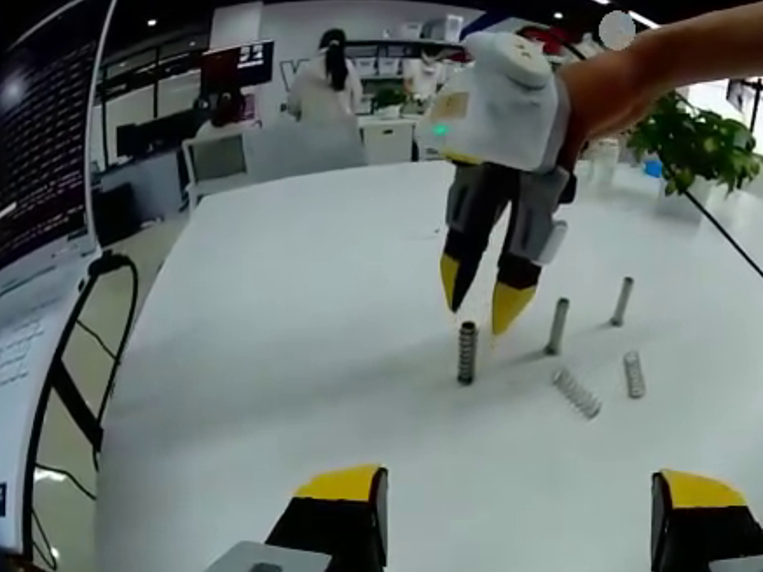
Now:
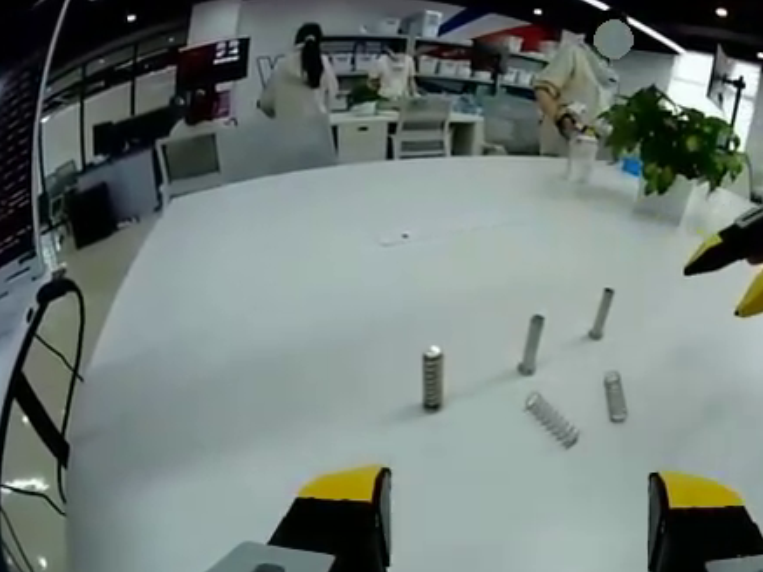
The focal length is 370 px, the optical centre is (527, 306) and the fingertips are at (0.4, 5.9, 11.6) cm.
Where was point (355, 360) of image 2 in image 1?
[390, 340]
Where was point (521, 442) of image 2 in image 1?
[546, 415]
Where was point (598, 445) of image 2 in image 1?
[617, 419]
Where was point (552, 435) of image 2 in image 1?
[576, 407]
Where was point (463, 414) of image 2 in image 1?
[494, 387]
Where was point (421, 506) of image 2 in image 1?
[444, 480]
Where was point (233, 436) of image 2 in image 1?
[266, 411]
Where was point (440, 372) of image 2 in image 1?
[475, 346]
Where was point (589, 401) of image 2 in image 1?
[610, 379]
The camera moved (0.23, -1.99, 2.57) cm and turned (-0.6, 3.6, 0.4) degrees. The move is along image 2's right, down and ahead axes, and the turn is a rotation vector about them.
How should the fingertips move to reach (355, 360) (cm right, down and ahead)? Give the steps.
In image 1: (390, 340)
Lens distortion: too large to triangulate
Depth: about 30.9 cm
Right of the camera: about -15.7 cm
Down from the camera: about 4.9 cm
Offset = (right, down, depth) - fingertips = (-15.7, 4.9, 30.9) - (0.4, 5.9, 11.6) = (-16.1, -1.0, 19.3) cm
Is that point where the fingertips would close? no
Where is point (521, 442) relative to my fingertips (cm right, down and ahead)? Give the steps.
In image 1: (546, 415)
Lens distortion: too large to triangulate
Depth: about 26.7 cm
Right of the camera: about -0.5 cm
Down from the camera: about 10.3 cm
Offset = (right, down, depth) - fingertips = (-0.5, 10.3, 26.7) - (0.4, 5.9, 11.6) = (-0.9, 4.4, 15.1) cm
Is that point where the fingertips would close? no
